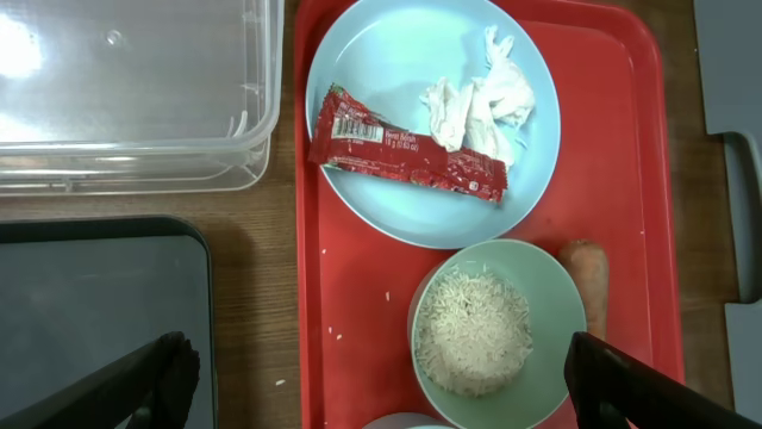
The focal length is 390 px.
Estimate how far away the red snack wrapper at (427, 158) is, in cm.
25.9
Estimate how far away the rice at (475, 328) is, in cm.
26.8
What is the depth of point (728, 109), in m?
0.330
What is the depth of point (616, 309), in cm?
31.1
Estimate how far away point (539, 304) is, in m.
0.273
